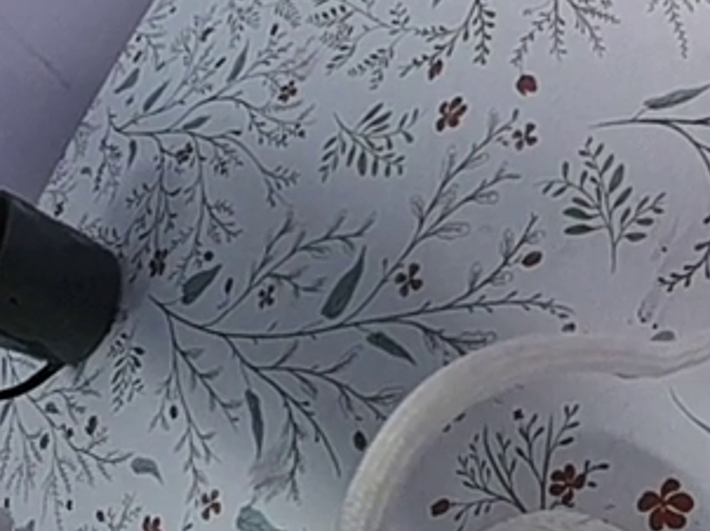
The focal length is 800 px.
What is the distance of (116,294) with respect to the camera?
48.2 cm

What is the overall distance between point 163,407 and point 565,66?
26.2 cm

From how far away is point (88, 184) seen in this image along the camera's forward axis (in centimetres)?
58.4

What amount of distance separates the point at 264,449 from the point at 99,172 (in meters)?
0.31

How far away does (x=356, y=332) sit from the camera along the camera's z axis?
34.0cm

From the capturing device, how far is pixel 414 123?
0.37 metres

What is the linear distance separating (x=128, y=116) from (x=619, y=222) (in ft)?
1.36

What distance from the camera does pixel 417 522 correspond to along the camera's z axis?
284 millimetres

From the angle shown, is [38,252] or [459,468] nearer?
[459,468]

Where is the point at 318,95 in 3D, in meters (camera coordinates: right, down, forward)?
(-0.020, -0.092, 0.427)

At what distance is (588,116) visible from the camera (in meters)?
0.30

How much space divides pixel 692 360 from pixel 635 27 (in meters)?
0.14

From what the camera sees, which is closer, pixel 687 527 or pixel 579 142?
pixel 687 527

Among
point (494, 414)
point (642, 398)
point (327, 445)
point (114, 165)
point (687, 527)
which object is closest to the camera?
point (687, 527)

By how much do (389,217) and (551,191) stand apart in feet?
0.27

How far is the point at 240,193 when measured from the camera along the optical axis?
43.8 cm

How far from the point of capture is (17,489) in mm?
486

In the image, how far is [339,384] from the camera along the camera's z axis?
1.099 ft

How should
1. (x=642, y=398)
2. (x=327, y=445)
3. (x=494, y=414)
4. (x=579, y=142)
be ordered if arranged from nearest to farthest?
(x=642, y=398), (x=494, y=414), (x=579, y=142), (x=327, y=445)

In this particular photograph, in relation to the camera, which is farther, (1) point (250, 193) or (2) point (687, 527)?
(1) point (250, 193)

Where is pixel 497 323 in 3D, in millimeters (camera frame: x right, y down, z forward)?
(53, 21, 294)

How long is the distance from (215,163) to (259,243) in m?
0.08

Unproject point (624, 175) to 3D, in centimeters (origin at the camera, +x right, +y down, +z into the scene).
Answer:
(9.8, -3.3, 28.1)
